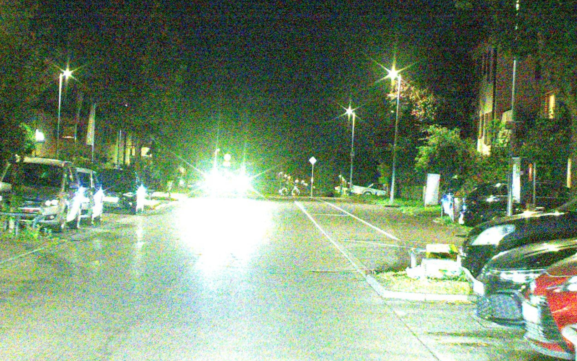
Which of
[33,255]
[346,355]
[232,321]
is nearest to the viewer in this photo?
[346,355]

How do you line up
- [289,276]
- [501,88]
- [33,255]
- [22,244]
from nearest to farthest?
1. [289,276]
2. [33,255]
3. [22,244]
4. [501,88]

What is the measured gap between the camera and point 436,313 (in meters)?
17.6

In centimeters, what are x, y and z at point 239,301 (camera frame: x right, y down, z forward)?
(-59, 145, 1883)

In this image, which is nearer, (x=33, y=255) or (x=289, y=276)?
(x=289, y=276)

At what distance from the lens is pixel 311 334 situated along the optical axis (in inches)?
589

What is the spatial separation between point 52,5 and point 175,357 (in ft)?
64.9

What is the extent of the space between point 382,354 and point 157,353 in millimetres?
1930

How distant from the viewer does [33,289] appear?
19.5 metres

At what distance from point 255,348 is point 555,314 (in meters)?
2.93

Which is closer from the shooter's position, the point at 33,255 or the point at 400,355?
the point at 400,355

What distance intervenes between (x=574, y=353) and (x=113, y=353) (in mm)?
3922

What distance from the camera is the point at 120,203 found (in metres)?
50.1

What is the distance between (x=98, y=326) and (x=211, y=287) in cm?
537

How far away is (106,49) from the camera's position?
60479 millimetres

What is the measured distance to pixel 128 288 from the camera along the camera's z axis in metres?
20.0

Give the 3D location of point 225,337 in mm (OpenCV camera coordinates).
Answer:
(-591, 1465, 14694)

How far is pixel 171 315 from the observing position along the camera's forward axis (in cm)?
1668

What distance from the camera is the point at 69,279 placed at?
21.4m

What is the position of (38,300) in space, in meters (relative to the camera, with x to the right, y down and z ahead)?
(-2.90, 1.38, 18.09)

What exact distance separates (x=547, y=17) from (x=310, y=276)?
5.48m

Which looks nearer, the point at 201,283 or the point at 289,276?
the point at 201,283

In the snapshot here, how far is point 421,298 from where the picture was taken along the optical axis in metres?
18.8
